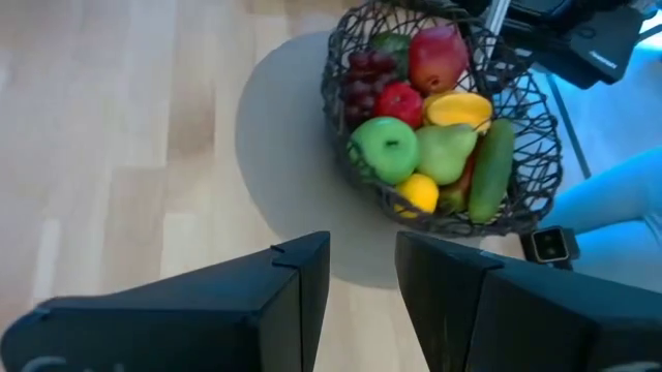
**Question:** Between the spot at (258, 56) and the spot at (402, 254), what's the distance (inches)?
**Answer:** 16 inches

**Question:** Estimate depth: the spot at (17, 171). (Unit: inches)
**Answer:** 12 inches

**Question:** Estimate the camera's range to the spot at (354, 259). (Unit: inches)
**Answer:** 15 inches

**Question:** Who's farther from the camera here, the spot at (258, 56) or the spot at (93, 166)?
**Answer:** the spot at (258, 56)

